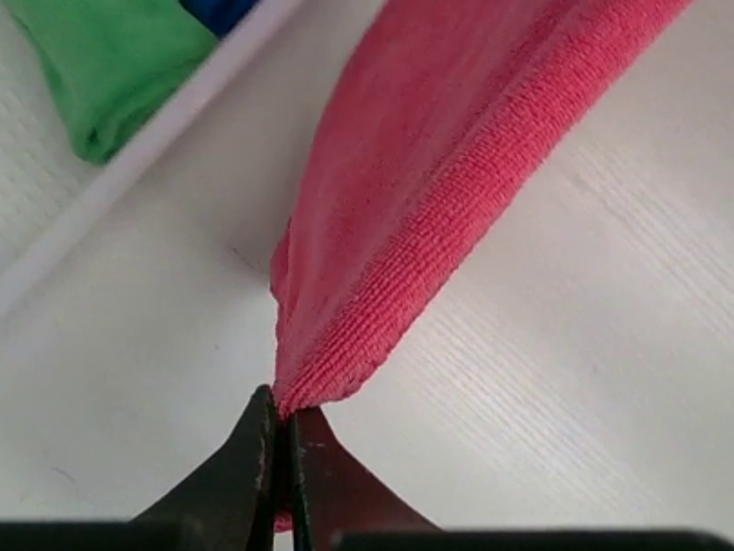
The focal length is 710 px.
is the camera less than 52 centimetres away from the point at x=182, y=269
a. Yes b. No
=> a. Yes
is the camera less than 17 centimetres away from the point at x=64, y=77
a. Yes b. No
=> b. No
is the camera less than 25 centimetres away from the point at x=691, y=332
a. No b. Yes
=> a. No
is the camera less than 52 centimetres away from the point at x=251, y=19
a. Yes b. No
=> a. Yes
